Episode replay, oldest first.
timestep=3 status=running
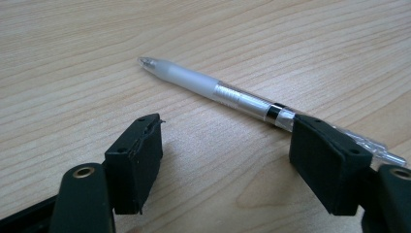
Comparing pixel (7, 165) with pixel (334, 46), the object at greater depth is pixel (334, 46).
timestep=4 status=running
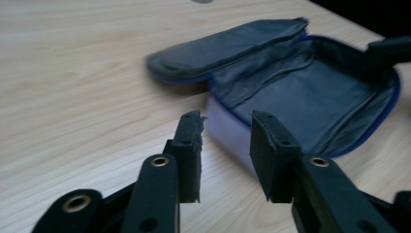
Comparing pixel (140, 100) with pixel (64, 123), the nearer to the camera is pixel (64, 123).
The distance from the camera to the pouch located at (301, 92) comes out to 9.6 in.
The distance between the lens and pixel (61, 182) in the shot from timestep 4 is 6.1 in.
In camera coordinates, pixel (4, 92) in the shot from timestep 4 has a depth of 8.0 in.
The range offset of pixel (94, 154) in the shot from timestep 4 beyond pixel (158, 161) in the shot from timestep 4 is 4.0 in.
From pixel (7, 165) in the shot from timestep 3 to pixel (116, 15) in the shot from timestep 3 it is 4.9 in.
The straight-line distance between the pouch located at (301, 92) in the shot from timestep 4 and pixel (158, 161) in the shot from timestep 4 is 8.6 in.
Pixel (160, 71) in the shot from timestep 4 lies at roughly 8.8 in from the camera.
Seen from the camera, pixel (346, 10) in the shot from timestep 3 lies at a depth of 6.6 in.
